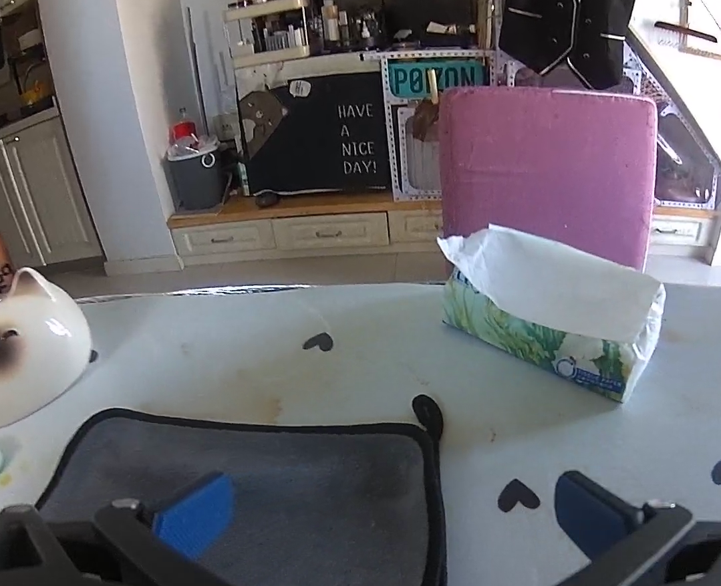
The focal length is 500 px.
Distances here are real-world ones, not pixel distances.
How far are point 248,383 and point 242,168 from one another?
74.50 inches

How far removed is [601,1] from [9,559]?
6.076ft

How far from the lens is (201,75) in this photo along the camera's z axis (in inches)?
85.01

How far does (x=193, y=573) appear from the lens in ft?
0.204

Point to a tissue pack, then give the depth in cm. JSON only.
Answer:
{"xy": [554, 316], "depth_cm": 33.0}

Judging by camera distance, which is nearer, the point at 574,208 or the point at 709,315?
the point at 709,315

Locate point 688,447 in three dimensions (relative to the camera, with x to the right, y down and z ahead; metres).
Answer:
(0.237, 0.106, 0.289)

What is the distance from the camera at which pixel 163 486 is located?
0.307 meters

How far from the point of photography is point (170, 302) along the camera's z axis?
53.7 centimetres

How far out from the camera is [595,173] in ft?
4.934

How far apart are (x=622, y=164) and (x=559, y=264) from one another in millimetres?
1408

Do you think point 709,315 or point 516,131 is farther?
point 516,131

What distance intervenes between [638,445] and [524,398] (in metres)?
0.095

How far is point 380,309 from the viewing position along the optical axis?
475mm

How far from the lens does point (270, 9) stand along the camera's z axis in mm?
1681

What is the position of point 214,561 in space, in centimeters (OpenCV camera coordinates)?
(-9.1, 15.8, 25.8)

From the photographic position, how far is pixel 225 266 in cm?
218.1
